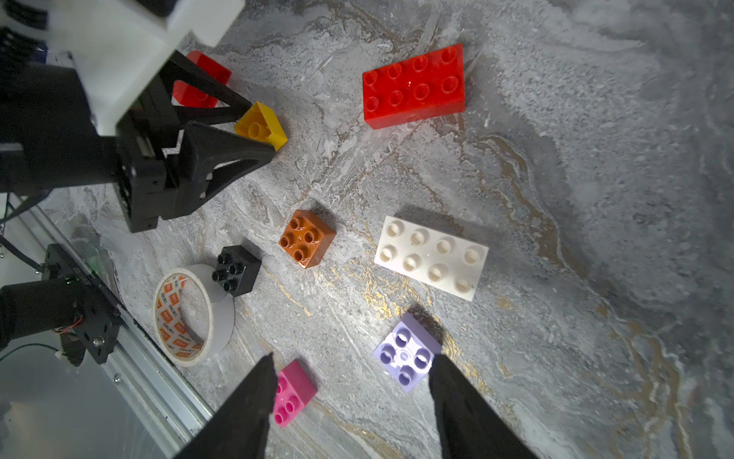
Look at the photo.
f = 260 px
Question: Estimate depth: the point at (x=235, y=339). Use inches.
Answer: ~9.9 in

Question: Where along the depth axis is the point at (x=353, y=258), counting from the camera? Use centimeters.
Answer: ~20.1 cm

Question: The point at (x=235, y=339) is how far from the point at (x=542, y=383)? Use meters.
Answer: ~0.250 m

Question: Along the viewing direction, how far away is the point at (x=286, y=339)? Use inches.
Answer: ~8.9 in

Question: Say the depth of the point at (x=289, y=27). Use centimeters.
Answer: ~22.1 cm

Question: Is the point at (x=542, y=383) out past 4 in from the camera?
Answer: Yes

